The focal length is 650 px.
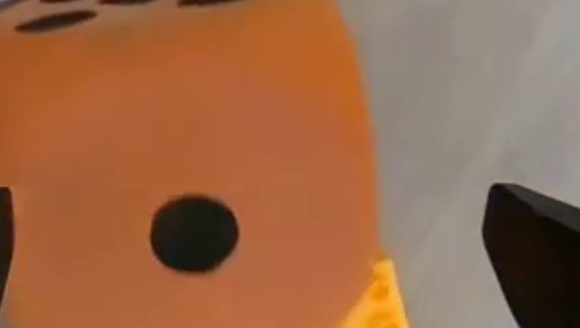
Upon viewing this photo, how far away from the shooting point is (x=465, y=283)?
0.253 metres

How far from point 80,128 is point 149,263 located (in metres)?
0.030

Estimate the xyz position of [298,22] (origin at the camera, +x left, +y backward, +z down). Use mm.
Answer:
(-1, -122, -27)

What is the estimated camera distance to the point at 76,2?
14.0 centimetres

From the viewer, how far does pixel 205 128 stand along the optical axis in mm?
115

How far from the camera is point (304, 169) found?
123 millimetres

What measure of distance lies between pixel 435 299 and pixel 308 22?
0.514 feet

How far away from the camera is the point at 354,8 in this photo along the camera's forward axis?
19.8cm

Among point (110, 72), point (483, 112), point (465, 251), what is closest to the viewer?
point (110, 72)

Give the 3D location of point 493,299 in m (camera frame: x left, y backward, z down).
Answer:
(-0.074, -0.259, 0.049)

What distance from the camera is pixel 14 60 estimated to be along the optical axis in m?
0.111

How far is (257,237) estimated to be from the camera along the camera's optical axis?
12.7 centimetres

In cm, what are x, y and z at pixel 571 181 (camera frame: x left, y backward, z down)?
(-9.7, -24.7, 0.5)

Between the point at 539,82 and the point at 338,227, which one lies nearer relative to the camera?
the point at 338,227

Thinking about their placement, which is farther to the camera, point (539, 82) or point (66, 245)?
point (539, 82)

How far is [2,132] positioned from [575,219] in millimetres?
91

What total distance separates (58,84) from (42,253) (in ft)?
0.105

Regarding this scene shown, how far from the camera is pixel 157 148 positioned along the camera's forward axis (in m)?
0.114

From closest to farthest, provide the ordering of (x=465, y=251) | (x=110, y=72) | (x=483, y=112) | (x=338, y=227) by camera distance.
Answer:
(x=110, y=72)
(x=338, y=227)
(x=483, y=112)
(x=465, y=251)

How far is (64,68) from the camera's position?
0.108 m

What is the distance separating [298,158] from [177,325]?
42 mm

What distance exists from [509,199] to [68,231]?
0.245 feet

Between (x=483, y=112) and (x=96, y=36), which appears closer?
(x=96, y=36)
